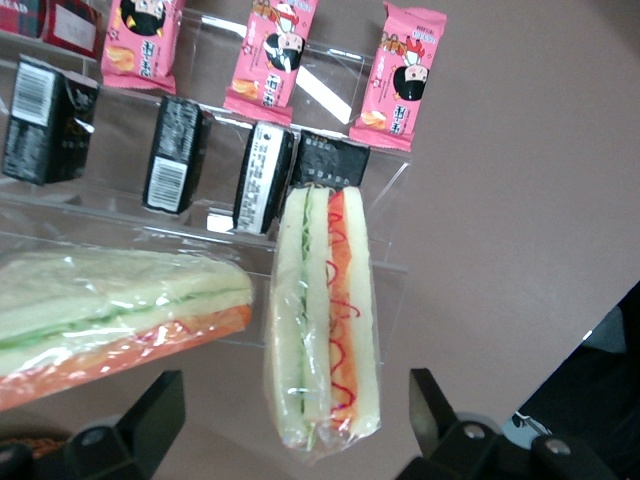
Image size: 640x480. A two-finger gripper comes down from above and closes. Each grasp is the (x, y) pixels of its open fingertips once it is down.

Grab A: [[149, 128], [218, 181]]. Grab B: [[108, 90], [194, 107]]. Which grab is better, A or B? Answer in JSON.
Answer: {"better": "A", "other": "finger_hits_object"}

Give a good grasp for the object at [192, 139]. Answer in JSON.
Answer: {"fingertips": [[147, 147], [218, 167]]}

